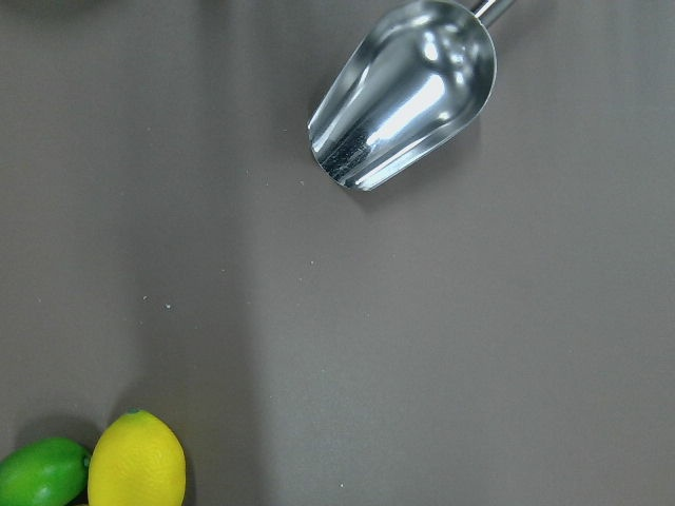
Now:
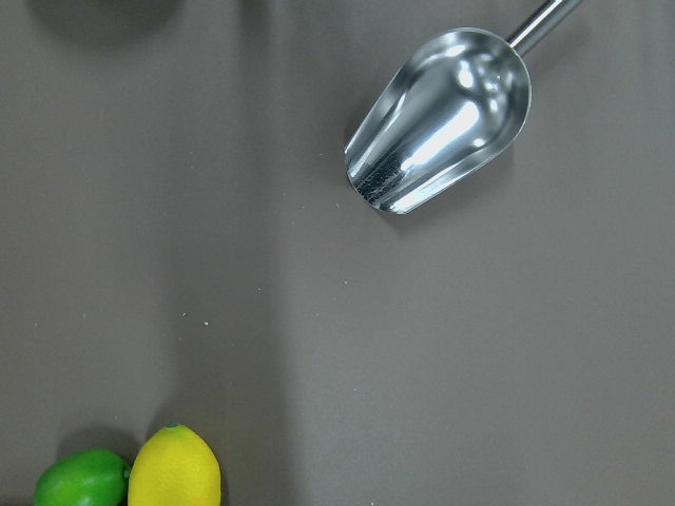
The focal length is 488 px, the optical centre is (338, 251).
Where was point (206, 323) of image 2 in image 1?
[168, 306]
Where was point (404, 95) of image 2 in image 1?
[368, 68]
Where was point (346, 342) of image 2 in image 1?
[313, 322]
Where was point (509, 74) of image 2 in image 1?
[475, 46]
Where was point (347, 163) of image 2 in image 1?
[311, 139]
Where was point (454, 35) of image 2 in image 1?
[418, 4]
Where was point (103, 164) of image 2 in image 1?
[56, 142]
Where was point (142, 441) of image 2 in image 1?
[103, 428]
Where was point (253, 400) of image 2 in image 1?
[219, 383]
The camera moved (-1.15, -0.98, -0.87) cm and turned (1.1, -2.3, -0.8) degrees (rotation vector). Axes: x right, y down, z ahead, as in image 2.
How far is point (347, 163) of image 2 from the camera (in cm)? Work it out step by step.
Same point in image 1: (311, 139)
Lens distortion: small
With the camera's turn undone = (311, 139) rotated by (-1.1, 2.3, 0.8) degrees = (332, 149)
Parallax in x = 332 - 347 = -15 px
Pixels from centre = 332 - 338 = -6 px
Depth = (focal length * move right - pixels from centre * move ahead) / parallax = (488 * (-1.15) - (-6) * (-0.87)) / (-15) = (-561.2 - 5.22) / (-15) = -566.42 / (-15) = 37.8 cm
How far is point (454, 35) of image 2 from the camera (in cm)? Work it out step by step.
Same point in image 1: (418, 4)
Lens distortion: small
With the camera's turn undone = (418, 4) rotated by (-1.1, 2.3, 0.8) degrees = (441, 15)
Parallax in y = 15 - 35 = -20 px
Pixels from centre = 15 - 251 = -236 px
Depth = (focal length * move down - pixels from centre * move ahead) / parallax = (488 * (-0.98) - (-236) * (-0.87)) / (-20) = (-478.24 - 205.32) / (-20) = -683.56 / (-20) = 34.2 cm
